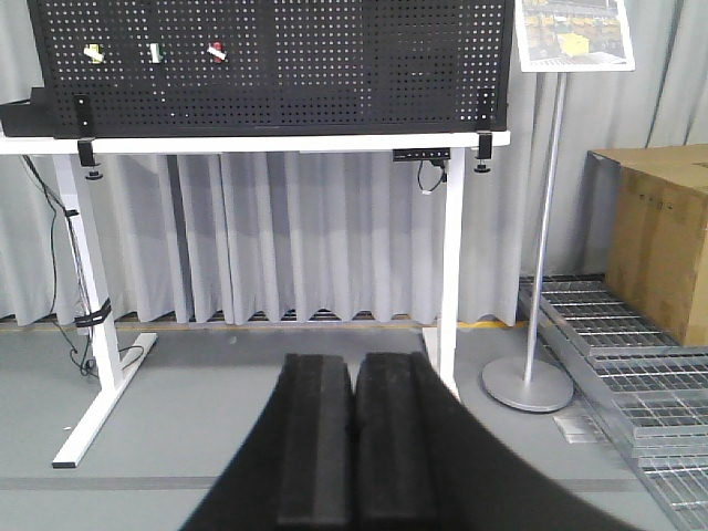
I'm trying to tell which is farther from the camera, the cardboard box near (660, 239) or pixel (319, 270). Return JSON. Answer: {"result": "pixel (319, 270)"}
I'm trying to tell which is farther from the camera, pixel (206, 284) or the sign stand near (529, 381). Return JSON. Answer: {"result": "pixel (206, 284)"}
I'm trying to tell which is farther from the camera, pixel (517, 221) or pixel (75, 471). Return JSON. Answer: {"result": "pixel (517, 221)"}
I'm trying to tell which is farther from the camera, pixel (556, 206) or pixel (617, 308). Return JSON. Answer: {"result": "pixel (556, 206)"}
